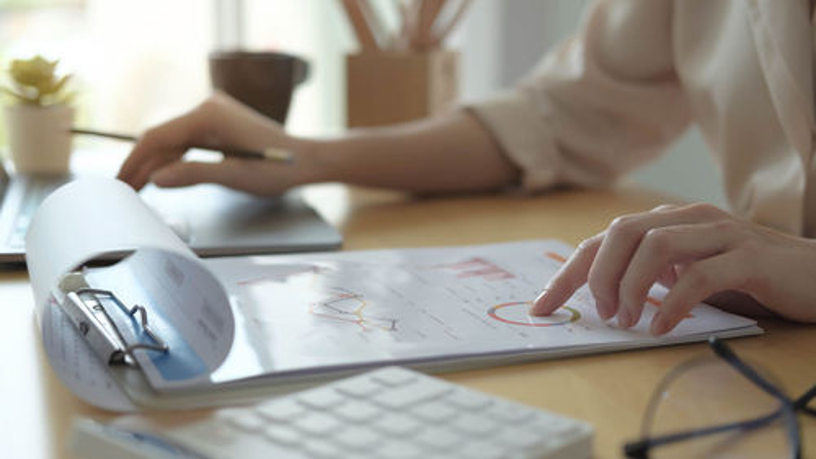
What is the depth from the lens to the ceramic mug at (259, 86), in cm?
111.4
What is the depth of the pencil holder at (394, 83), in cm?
127.9
